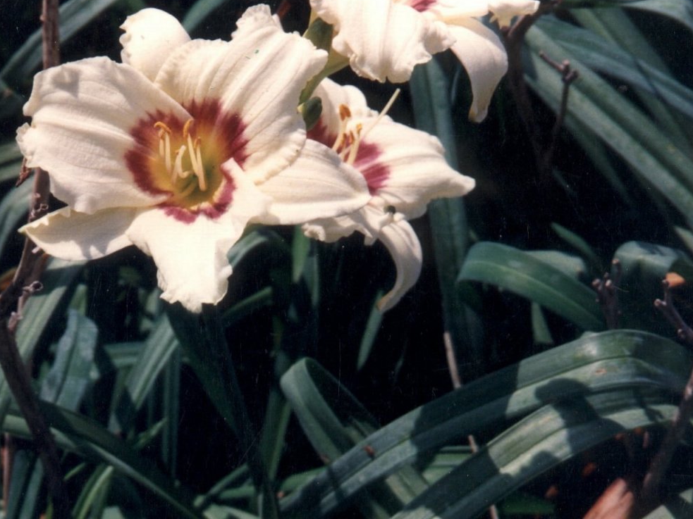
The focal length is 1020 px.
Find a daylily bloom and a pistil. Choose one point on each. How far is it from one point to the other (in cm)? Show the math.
Daylily bloom: at (182, 149), depth ≈ 38.3 cm
Pistil: at (357, 131), depth ≈ 43.2 cm
Gap across the image ≈ 7.2 cm
Depth gap = 43.2 − 38.3 = 4.9 cm
Total distance = √(gap across the image² + depth gap²) = √(7.2² + 4.9²) = 8.7 cm
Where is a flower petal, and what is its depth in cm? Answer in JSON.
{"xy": [250, 86], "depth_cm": 37.5}
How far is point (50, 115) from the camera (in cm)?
36.2
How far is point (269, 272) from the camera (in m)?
0.583
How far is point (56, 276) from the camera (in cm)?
54.3
